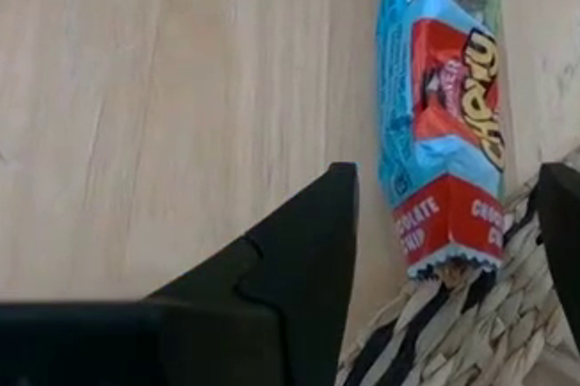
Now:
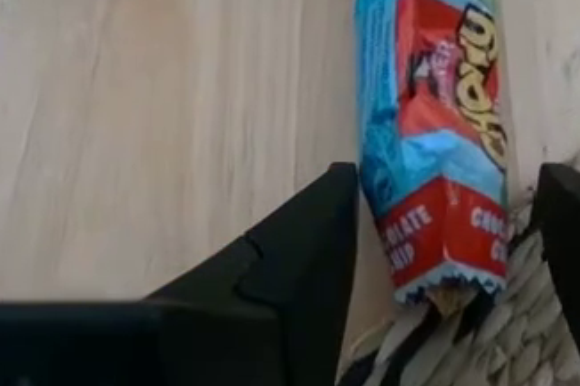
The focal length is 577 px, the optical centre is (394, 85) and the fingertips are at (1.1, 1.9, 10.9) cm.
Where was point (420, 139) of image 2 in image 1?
[430, 143]
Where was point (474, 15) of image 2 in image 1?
[477, 37]
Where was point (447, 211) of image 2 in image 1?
[452, 202]
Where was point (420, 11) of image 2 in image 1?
[432, 35]
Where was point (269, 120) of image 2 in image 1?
[301, 122]
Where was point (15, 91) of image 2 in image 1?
[82, 97]
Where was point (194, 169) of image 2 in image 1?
[238, 165]
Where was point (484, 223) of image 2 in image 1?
[482, 213]
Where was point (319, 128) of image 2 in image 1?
[344, 130]
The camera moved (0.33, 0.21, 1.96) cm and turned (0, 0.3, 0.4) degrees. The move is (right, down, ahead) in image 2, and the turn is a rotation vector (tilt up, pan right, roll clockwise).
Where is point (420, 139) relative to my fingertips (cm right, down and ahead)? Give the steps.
Same point in image 1: (430, 143)
Lens distortion: small
With the camera's turn undone = (430, 143) rotated by (0, -0.3, -0.4) degrees = (427, 143)
Disparity in x = 427 - 420 = 7 px, too small to triangulate
Estimated depth ≈ 9.8 cm
Right of the camera = (x - centre x) * depth / focal length = (420 - 394) * 9.8 / 577 = 0.4 cm
Down from the camera = (y - centre y) * depth / focal length = (139 - 85) * 9.8 / 577 = 0.9 cm
Offset = (right, down, depth) - fingertips = (0.4, 0.9, 9.8) - (1.1, 1.9, 10.9) = (-0.7, -1.0, -1.1) cm
Between the fingers? maybe
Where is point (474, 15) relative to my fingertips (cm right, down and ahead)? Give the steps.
Same point in image 1: (477, 37)
Lens distortion: small
With the camera's turn undone = (477, 37) rotated by (0, -0.3, -0.4) degrees = (474, 36)
Disparity in y = 36 - 15 = 21 px
Pixels from centre = 36 - 85 = -49 px
Depth = (focal length * move down - pixels from centre * move ahead) / disparity = (577 * 0.21 - (-49) * 1.96) / 21 = (121.17 - (-96.04)) / 21 = 217.21 / 21 = 10.3 cm
Right of the camera = (x - centre x) * depth / focal length = (474 - 394) * 10.3 / 577 = 1.4 cm
Down from the camera = (y - centre y) * depth / focal length = (15 - 85) * 10.3 / 577 = -1.2 cm
Offset = (right, down, depth) - fingertips = (1.4, -1.2, 10.3) - (1.1, 1.9, 10.9) = (0.3, -3.1, -0.6) cm
Between the fingers? no
